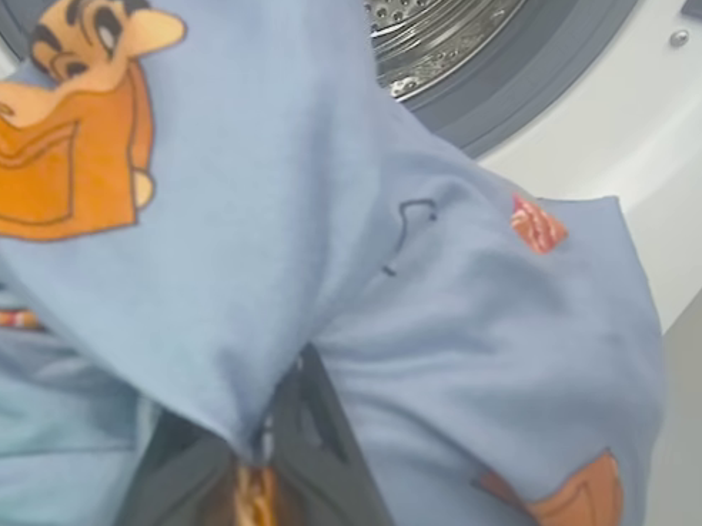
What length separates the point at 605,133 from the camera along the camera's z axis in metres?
0.370

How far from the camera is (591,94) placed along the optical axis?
356 mm

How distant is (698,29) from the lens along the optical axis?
0.337 m

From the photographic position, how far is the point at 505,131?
0.364m

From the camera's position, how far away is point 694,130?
0.362 metres

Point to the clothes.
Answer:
(243, 205)

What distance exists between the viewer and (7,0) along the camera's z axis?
0.949 ft

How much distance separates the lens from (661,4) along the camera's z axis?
0.329 m

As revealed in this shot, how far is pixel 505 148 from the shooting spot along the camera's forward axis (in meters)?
0.373
